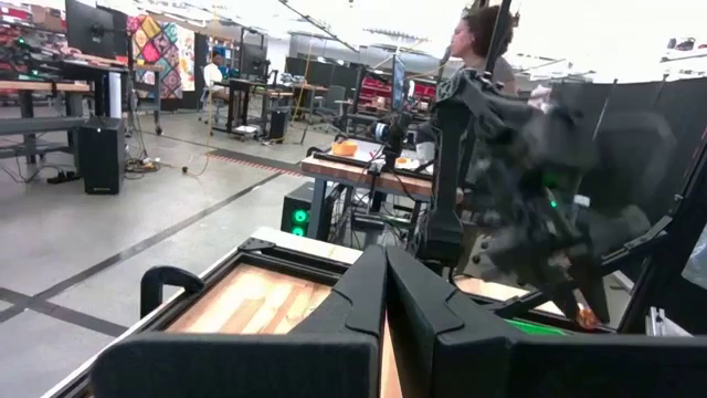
Question: Tell me the distance from the viewpoint to the spot at pixel (105,287). I need it in metres. Tell me briefly.
Answer: 1.89 metres from the camera.

Question: How much distance separates the camera from the spot at pixel (233,216), in metres? Answer in a sentence.
Answer: The depth is 3.04 metres.

Question: How far would I have to move to get from the spot at pixel (628,42) to the spot at pixel (105,287) in a straight line, in metres? Tell me briefly.
Answer: Around 5.31 metres.

Question: I want to know how far the spot at pixel (171,63) is from the camera. I need it in metres. Answer in a sentence.
Answer: Its depth is about 5.41 metres.

